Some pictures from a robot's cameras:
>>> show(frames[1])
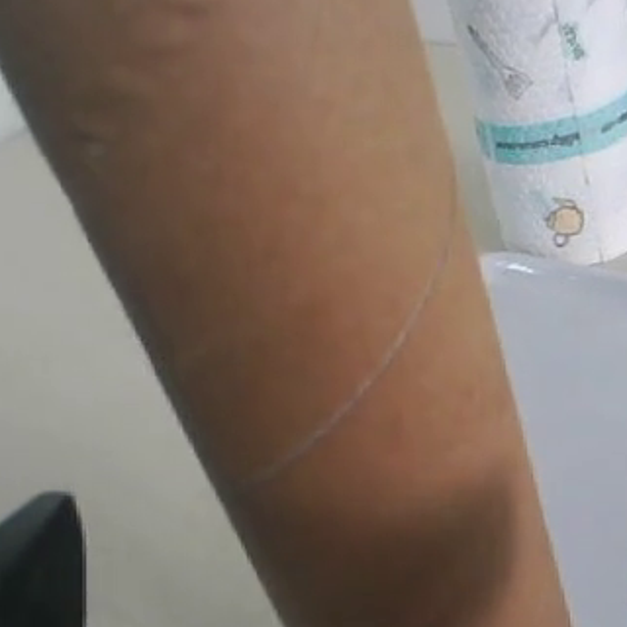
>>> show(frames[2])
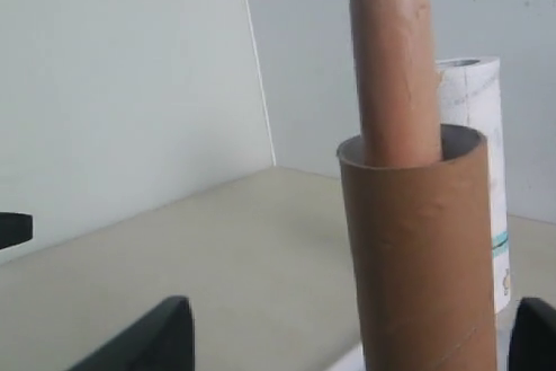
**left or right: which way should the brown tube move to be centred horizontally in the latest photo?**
left

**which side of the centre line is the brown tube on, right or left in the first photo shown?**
left

